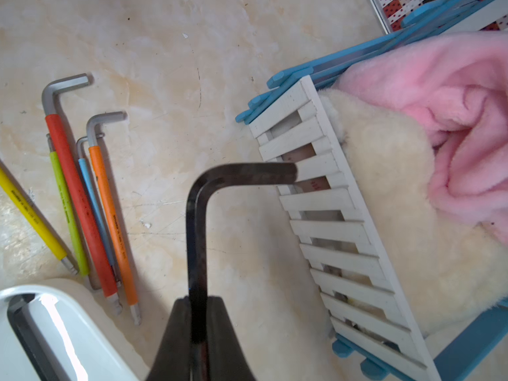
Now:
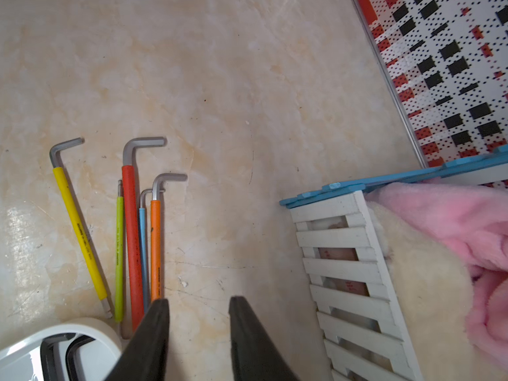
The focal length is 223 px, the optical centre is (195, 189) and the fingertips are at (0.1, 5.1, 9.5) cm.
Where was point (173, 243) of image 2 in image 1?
[127, 187]
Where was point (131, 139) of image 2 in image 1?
[48, 84]
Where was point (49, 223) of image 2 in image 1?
out of view
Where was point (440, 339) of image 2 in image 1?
[402, 211]
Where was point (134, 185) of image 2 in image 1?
[65, 136]
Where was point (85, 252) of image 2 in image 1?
[29, 217]
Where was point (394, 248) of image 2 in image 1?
[349, 130]
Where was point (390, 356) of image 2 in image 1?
[355, 240]
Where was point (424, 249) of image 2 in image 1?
[380, 122]
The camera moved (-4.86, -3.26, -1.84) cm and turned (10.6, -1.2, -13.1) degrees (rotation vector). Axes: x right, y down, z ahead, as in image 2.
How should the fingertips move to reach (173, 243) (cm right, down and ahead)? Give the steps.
Match in image 1: (127, 187)
Lens distortion: small
Corrected for the turn = (127, 187) rotated by (-10.6, 1.2, 13.1) degrees = (129, 213)
Disparity in x = 129 - 173 = -44 px
Pixels from centre = 129 - 195 = -66 px
Depth = (focal length * move right - pixels from centre * move ahead) / disparity = (223 * (-4.86) - (-66) * (-1.84)) / (-44) = (-1083.78 - 121.44) / (-44) = -1205.22 / (-44) = 27.4 cm
Right of the camera ~ -2.7 cm
Down from the camera ~ 6.1 cm
Offset = (right, down, depth) - fingertips = (-2.7, 6.1, 27.4) - (0.1, 5.1, 9.5) = (-2.8, 1.0, 17.9) cm
If I closed now, would that point be between the fingertips? no
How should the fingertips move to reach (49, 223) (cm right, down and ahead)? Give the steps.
Match in image 1: out of view, so can't triangulate
Depth ~ 23.9 cm
Right of the camera ~ -15.7 cm
Down from the camera ~ 3.4 cm
Offset = (right, down, depth) - fingertips = (-15.7, 3.4, 23.9) - (0.1, 5.1, 9.5) = (-15.8, -1.7, 14.4) cm
If I closed now, would that point be between the fingertips? no
